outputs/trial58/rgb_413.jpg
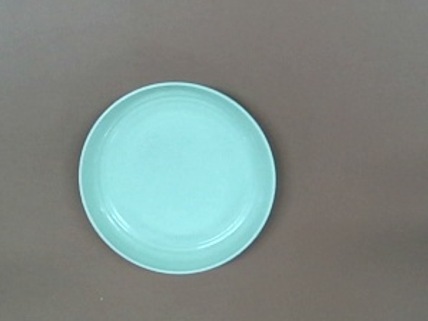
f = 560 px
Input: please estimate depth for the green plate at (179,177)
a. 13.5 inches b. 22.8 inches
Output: b
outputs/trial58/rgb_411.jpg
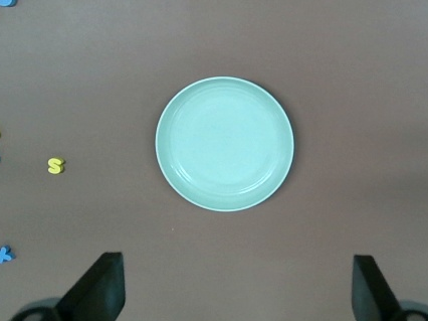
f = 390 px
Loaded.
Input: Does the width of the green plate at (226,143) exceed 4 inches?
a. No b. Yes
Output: b
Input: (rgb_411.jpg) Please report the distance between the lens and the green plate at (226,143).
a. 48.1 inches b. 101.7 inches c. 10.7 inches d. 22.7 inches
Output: d
